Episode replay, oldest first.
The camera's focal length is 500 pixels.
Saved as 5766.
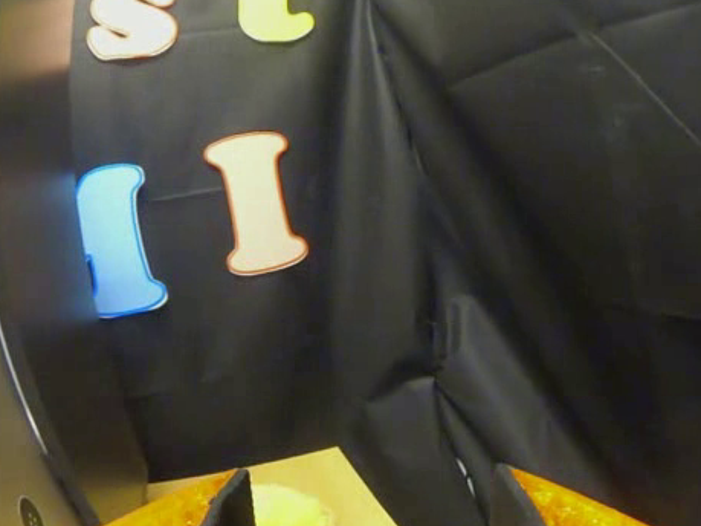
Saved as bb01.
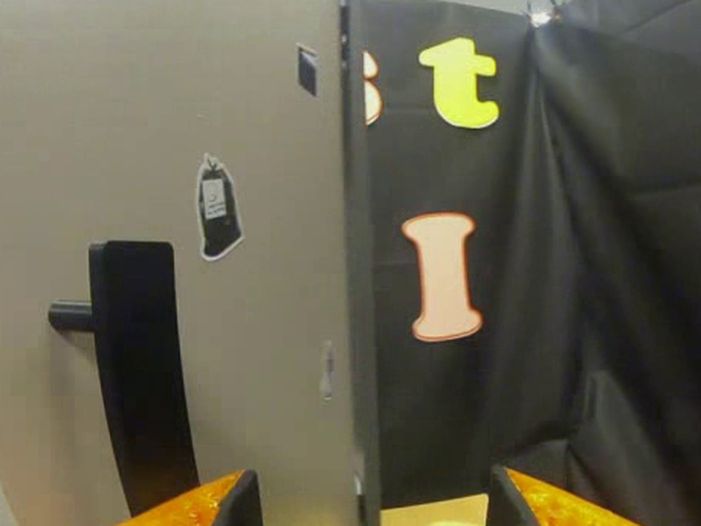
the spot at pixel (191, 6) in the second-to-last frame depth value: 34.4 inches
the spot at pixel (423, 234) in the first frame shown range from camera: 39.9 inches
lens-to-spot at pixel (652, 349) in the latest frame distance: 32.5 inches
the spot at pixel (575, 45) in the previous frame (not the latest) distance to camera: 19.7 inches
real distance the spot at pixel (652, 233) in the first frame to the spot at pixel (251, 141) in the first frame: 29.3 inches
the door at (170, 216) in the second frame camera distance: 7.6 inches
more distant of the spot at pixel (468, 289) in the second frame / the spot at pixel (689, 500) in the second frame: the spot at pixel (468, 289) in the second frame
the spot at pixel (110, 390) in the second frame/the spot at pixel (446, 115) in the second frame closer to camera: the spot at pixel (110, 390) in the second frame
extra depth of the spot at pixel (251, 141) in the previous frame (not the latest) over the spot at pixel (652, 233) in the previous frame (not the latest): 18.1 inches
